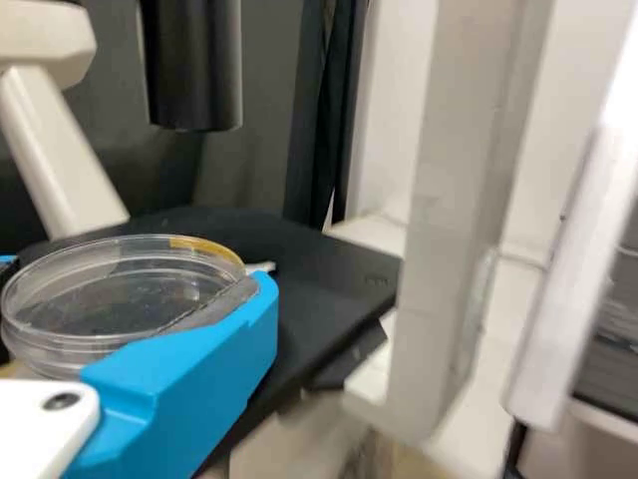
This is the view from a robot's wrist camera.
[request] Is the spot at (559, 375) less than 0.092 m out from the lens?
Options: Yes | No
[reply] No
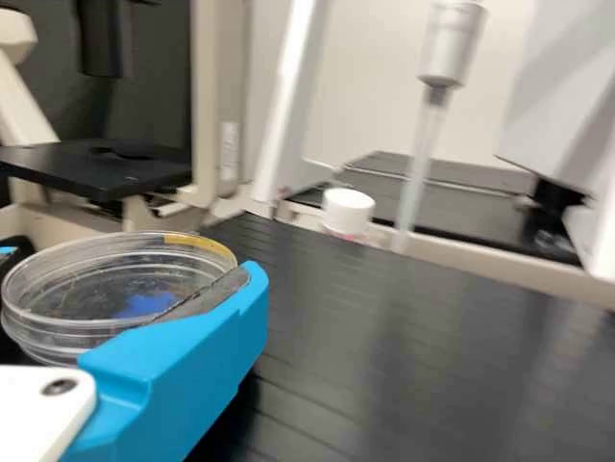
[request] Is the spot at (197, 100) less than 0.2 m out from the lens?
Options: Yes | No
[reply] No
